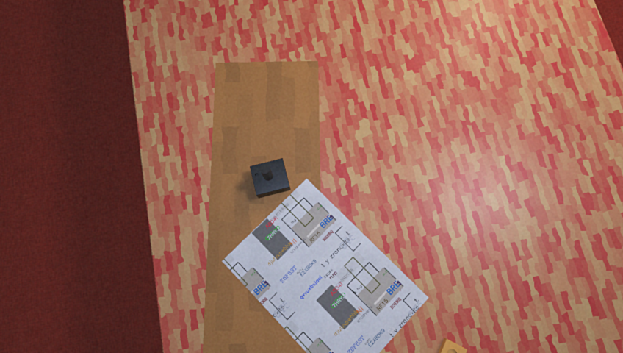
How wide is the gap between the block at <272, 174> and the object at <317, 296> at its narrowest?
0.005 metres
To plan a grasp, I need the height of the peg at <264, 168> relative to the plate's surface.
0.053 metres
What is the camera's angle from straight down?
13 degrees
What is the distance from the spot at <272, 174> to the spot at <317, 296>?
0.225 metres
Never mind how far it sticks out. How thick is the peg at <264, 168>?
0.017 metres
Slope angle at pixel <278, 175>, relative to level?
0 degrees
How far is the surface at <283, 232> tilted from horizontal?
0 degrees
